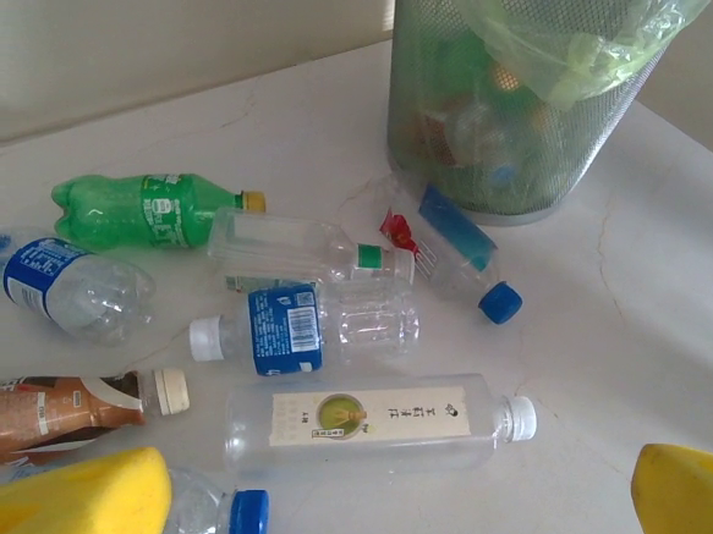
Measured against the blue-capped bottle at (459, 257), the greenish bag at (575, 49) falls to the right in the image.
the blue-capped bottle at (459, 257) is the destination; in depth from the camera, the brown-labelled bottle at (73, 409) goes farther
To place the cream-labelled bottle at (367, 422) at the green bottle at (141, 210), the robot would have to move it horizontally to the left in the image.
Compared with the blue-labelled bottle at (306, 328), the jaws are further to the right in the image.
Distance to the camera of the cream-labelled bottle at (367, 422), compared with the blue-capped bottle at (459, 257): closer.
If the blue-labelled bottle at (306, 328) were picked up and set down at the brown-labelled bottle at (73, 409), it would have traveled across the image to the left.
Vertical direction in the photo, the blue-labelled bottle at (306, 328) to the cream-labelled bottle at (367, 422): down.
